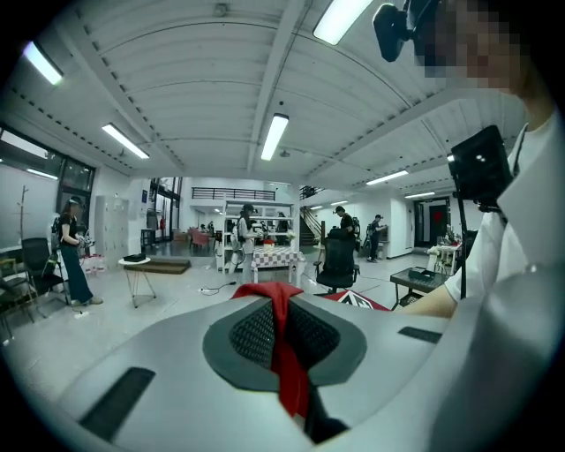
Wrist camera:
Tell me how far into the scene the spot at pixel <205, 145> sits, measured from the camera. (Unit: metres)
roughly 2.271 m
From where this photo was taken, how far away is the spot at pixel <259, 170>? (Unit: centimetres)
roughly 368.3 cm
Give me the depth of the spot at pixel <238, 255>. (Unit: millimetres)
roughly 2163 mm
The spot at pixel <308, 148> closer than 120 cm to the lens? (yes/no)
no
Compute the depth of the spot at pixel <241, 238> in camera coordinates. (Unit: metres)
roughly 2.062 m
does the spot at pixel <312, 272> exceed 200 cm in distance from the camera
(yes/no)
yes
